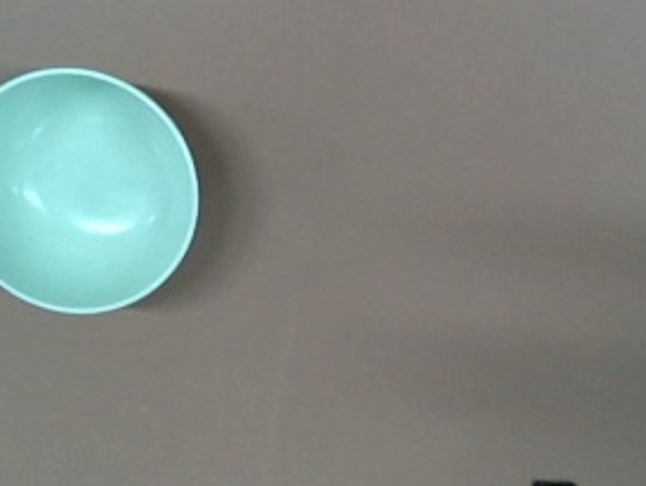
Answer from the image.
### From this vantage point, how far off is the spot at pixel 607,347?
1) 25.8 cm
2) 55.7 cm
2

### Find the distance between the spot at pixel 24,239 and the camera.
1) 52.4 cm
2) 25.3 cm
1

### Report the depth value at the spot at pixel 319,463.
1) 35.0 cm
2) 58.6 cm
2

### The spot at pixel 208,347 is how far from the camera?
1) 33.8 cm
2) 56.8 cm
2

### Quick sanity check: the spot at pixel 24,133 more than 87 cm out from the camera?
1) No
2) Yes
1

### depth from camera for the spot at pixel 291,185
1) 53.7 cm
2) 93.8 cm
1

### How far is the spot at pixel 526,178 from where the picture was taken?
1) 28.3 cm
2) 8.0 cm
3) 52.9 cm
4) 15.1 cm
3

